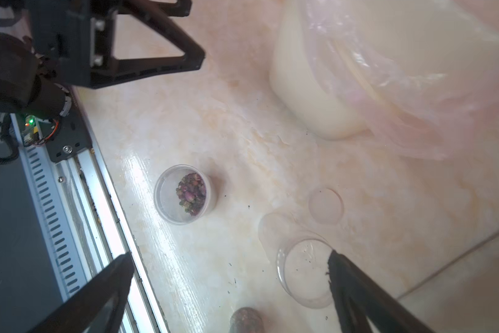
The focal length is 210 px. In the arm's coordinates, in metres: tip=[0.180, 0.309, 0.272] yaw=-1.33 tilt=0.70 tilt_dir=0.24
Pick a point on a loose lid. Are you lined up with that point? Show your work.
Loose lid: at (326, 207)
Where the gripper would land if it went straight down: (230, 221)
Error right in the picture ≈ 0.163 m
Error up in the picture ≈ 0.023 m
Picture right, in the arm's axes = (cos(yaw), sin(yaw)) = (cos(-1.33), sin(-1.33)) = (0.238, -0.971)
Picture up, in the arm's axes = (-sin(yaw), cos(yaw)) = (0.971, 0.238)
Move = error right · picture right + error up · picture up = 0.163 · (0.238, -0.971) + 0.023 · (0.971, 0.238) = (0.061, -0.153) m
New position = tip + move = (0.180, 0.309) + (0.061, -0.153) = (0.241, 0.156) m
Length of the move = √(0.061² + (-0.153)²) = 0.165 m
Lined up (within 0.02 m)? 0.165 ≥ 0.02, so no
